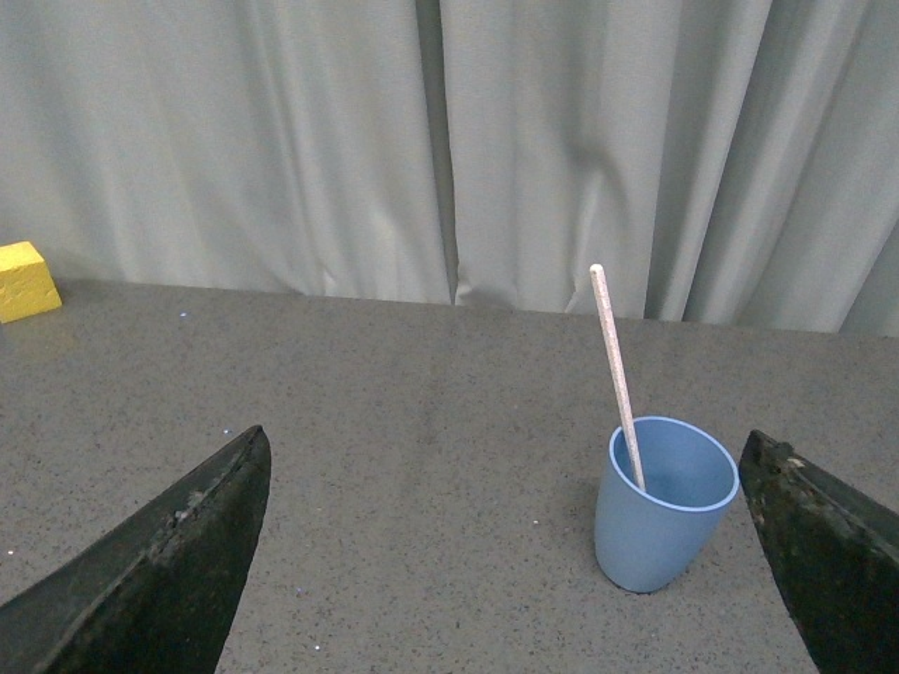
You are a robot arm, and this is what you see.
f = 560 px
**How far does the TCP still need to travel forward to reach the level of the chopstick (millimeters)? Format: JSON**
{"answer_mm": 200}

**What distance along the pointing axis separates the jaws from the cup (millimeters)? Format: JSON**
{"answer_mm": 148}

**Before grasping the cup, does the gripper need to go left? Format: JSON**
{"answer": false}

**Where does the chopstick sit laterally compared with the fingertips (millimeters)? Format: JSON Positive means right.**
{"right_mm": 90}

